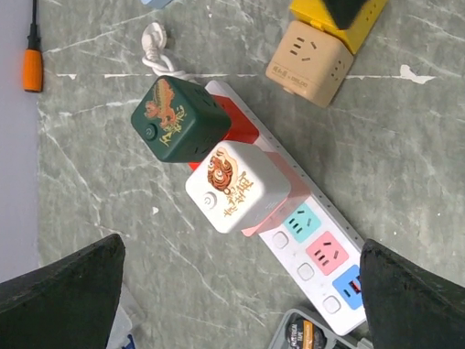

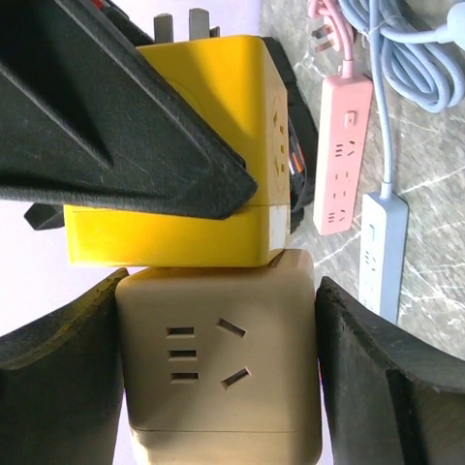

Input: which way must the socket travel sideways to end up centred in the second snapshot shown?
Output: Left
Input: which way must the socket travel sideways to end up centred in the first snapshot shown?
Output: Left
